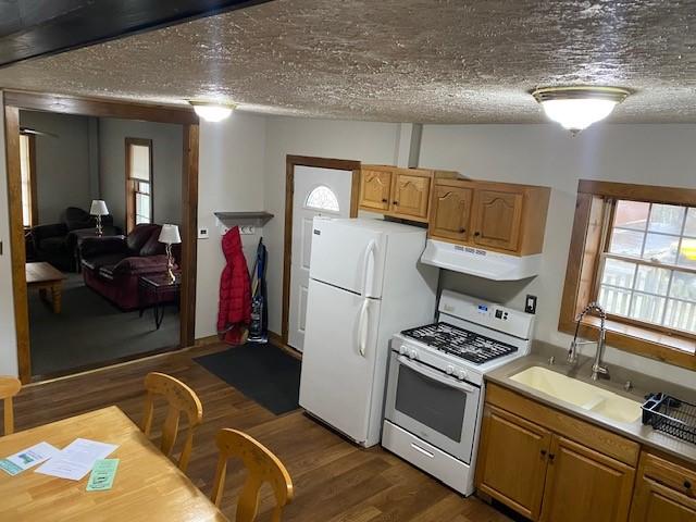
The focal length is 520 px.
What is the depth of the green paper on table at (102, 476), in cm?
205.9
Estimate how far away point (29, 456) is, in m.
2.154
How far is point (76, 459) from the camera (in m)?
2.154
